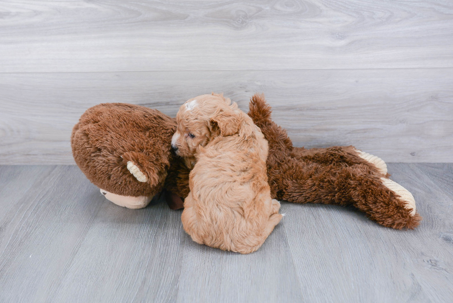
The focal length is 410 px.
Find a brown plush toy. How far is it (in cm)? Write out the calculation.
Location: (290, 169)
Opposite edges: (71, 141), (412, 197)
Apparent size = √((412 − 71)² + (197 − 141)²) = 346 px
Real size ≈ 56.5 cm
Depth = focal length × real size ÷ apparent size = 410 × 56.5 ÷ 346 = 67.0 cm
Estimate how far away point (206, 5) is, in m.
0.723
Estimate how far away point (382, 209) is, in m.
0.638
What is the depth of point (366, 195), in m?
0.657
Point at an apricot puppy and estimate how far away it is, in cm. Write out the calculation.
Location: (224, 176)
Opposite edges: (206, 95), (242, 252)
Apparent size = √((242 − 206)² + (252 − 95)²) = 161 px
Real size ≈ 23.5 cm
Depth = focal length × real size ÷ apparent size = 410 × 23.5 ÷ 161 = 59.8 cm
